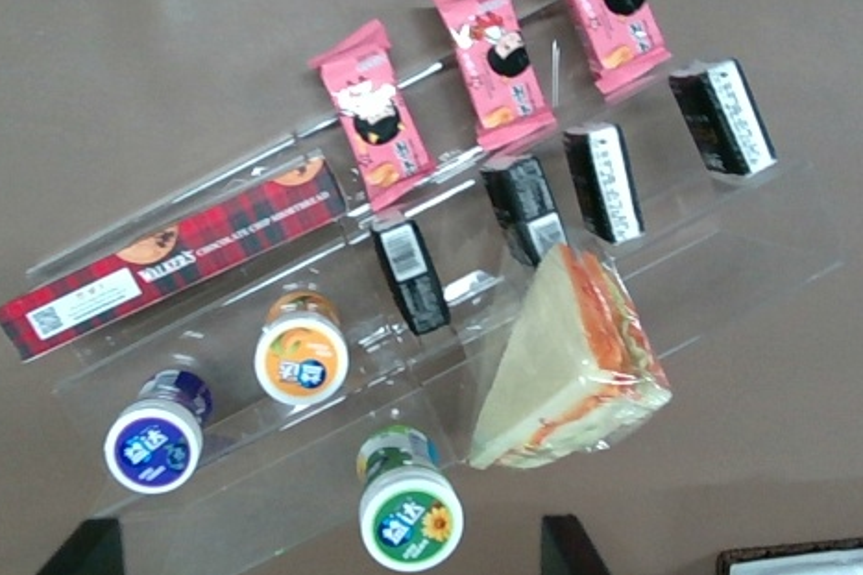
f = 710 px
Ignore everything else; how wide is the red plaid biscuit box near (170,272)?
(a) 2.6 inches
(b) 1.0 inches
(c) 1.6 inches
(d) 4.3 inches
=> c
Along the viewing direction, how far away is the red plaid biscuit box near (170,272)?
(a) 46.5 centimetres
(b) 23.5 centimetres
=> a
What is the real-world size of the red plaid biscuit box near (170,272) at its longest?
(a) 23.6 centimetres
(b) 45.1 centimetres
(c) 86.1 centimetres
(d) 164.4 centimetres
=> a
